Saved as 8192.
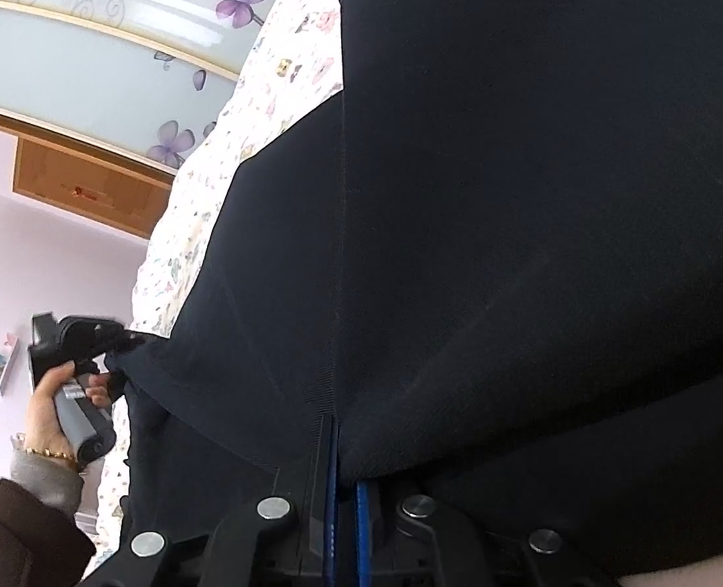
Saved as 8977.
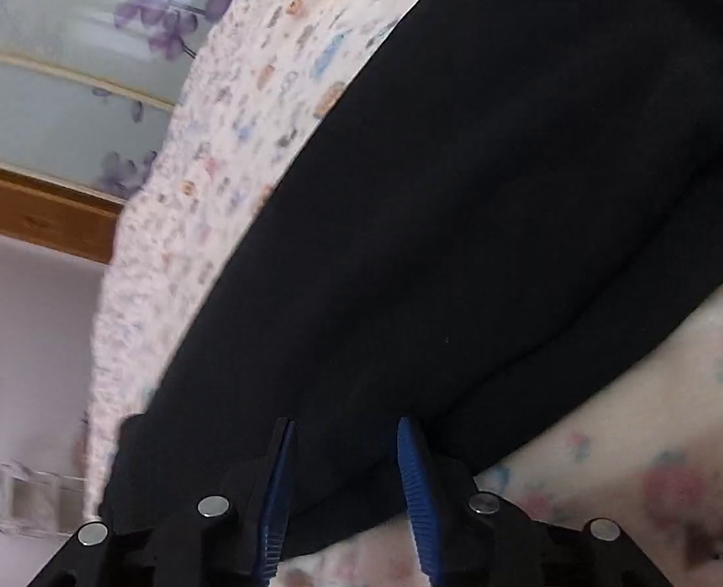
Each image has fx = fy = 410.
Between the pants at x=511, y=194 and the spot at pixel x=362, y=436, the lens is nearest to the pants at x=511, y=194.
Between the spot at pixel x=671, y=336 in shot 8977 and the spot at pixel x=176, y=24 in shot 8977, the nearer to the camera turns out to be the spot at pixel x=671, y=336 in shot 8977.
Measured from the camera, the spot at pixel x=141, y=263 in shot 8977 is 0.83m away.
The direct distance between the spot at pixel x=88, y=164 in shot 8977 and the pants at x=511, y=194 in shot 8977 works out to 2.72m.
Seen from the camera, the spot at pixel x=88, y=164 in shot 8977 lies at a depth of 2.04m.
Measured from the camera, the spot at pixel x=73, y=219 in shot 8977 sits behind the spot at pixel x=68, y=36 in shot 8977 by 1.33m.
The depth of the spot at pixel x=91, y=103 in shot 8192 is 1.86m.
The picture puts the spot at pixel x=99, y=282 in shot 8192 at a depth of 2.81m.
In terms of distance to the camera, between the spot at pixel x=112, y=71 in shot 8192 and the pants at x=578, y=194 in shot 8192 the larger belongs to the spot at pixel x=112, y=71 in shot 8192.
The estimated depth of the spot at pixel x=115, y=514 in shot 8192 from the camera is 0.51m.
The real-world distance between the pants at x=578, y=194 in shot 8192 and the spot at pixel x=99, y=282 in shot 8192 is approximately 3.48m.
